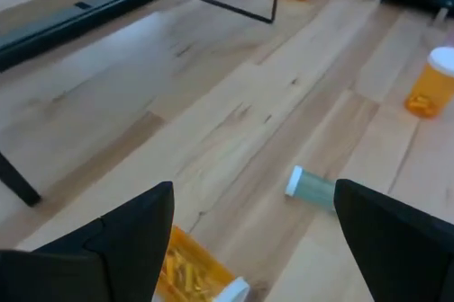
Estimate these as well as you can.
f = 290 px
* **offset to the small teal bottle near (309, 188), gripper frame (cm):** right: 6.0; down: 6.7; forward: 12.6
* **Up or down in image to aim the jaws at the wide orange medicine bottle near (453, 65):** up
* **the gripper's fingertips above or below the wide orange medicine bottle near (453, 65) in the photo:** below
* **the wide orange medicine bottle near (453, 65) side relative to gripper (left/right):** right
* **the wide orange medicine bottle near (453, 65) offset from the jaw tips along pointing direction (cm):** 20.3
